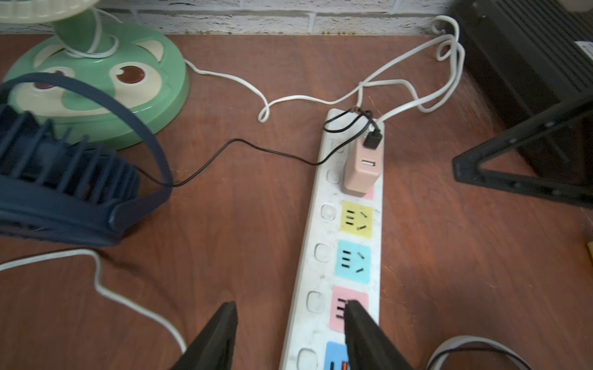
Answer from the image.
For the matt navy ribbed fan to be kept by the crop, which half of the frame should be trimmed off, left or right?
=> right
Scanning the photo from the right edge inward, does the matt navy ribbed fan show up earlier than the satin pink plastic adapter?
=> no
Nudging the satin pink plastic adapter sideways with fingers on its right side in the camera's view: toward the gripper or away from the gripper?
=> toward the gripper
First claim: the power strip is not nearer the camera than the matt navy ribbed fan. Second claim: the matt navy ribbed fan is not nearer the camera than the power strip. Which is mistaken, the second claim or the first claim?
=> the second claim
